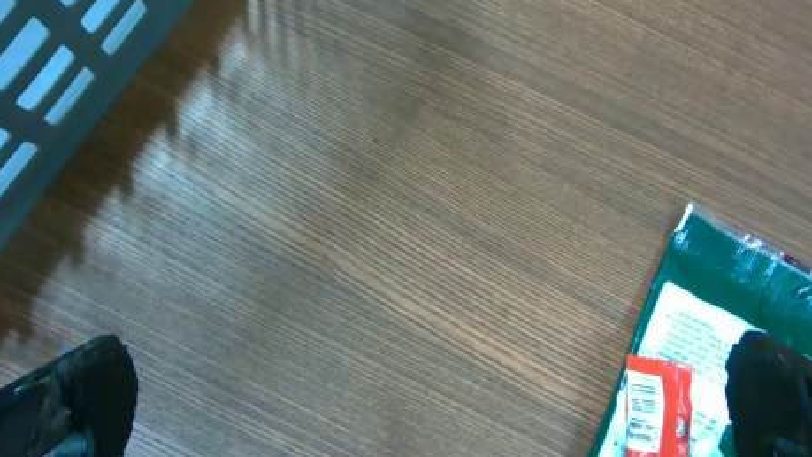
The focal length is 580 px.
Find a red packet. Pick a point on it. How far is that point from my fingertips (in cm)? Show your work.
Where the fingertips would meet: pixel (430, 367), depth ≈ 9.5 cm
Red packet: pixel (658, 408), depth ≈ 27.3 cm
Ahead = object depth - fingertip depth = 27.3 - 9.5 = 17.8 cm
Right of the fingertips ≈ 10.8 cm
Down from the fingertips ≈ 8.3 cm
Total distance = sqrt(ahead^2 + right^2 + down^2) = sqrt(17.8^2 + 10.8^2 + 8.3^2) = 22.4 cm
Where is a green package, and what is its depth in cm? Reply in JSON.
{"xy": [729, 287], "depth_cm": 29.3}
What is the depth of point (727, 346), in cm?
28.4
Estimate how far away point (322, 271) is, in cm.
27.8
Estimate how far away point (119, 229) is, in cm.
27.4
